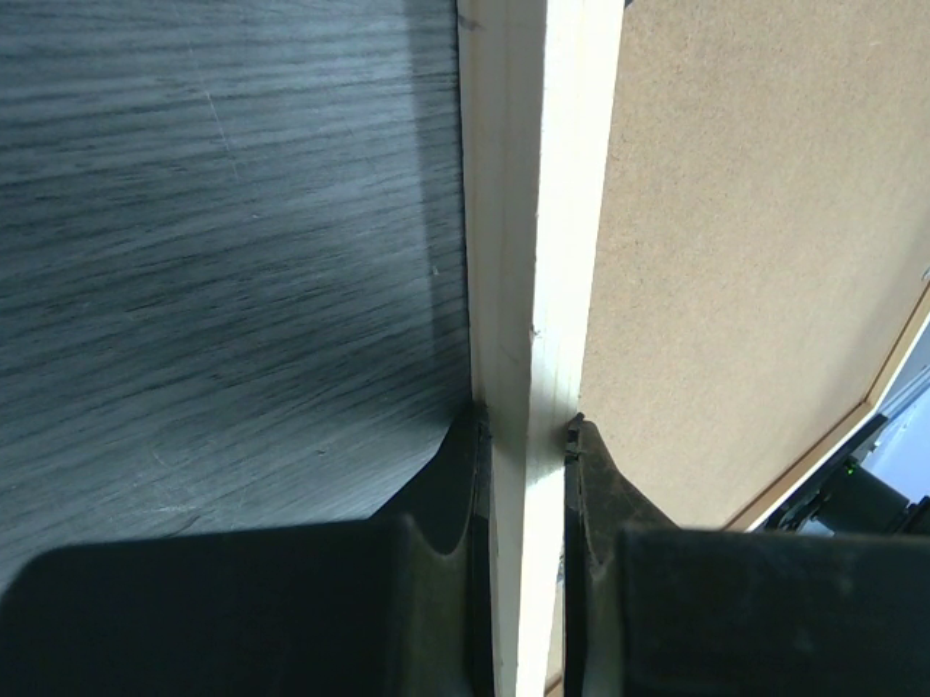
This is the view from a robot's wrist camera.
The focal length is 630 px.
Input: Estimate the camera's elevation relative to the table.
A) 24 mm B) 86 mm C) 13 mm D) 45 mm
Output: B
